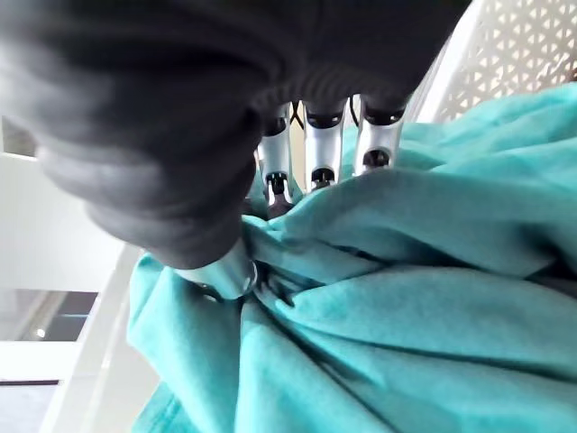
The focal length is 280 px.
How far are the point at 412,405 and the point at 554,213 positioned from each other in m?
0.07

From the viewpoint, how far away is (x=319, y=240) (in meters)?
0.09

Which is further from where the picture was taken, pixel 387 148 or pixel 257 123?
pixel 387 148

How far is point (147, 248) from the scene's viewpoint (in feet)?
0.25

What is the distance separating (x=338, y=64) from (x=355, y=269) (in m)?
0.05

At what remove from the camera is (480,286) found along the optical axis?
76 mm

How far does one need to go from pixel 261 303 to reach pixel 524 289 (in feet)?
0.24

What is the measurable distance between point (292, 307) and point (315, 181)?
7.3 cm

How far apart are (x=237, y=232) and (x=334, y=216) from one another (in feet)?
0.10

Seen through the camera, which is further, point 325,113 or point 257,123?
point 325,113

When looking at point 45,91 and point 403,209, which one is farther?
point 403,209

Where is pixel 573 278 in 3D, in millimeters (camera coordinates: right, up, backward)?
(88, -14, -83)

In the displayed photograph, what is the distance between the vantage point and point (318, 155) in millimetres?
129

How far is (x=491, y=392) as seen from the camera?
67 millimetres

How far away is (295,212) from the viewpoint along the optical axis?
9.1cm

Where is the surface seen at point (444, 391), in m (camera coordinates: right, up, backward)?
(0.041, -0.039, -0.069)

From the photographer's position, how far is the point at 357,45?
0.206 ft

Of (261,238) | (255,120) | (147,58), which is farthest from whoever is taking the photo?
(261,238)

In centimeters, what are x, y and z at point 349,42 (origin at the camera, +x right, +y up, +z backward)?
(1.6, 4.0, -6.2)

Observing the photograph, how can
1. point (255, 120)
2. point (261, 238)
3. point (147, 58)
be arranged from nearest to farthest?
point (147, 58), point (255, 120), point (261, 238)

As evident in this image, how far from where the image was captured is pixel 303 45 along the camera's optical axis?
57 millimetres

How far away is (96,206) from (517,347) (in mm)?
105

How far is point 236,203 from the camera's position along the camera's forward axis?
75mm
